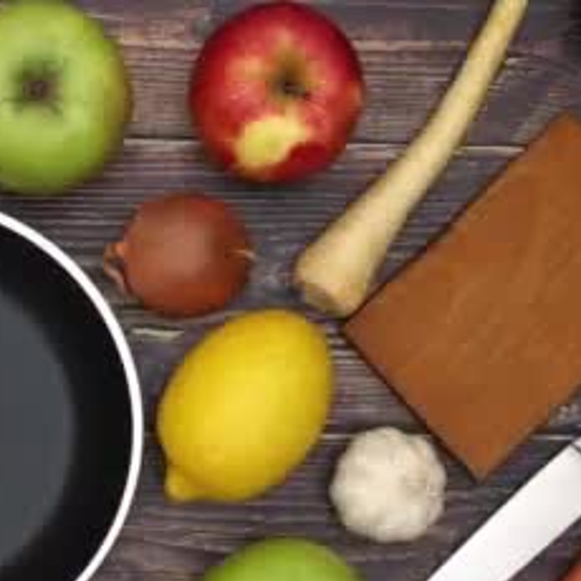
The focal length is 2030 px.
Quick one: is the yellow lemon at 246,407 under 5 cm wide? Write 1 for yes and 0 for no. 0
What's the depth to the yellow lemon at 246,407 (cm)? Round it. 85 cm
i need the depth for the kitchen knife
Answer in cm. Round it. 93 cm
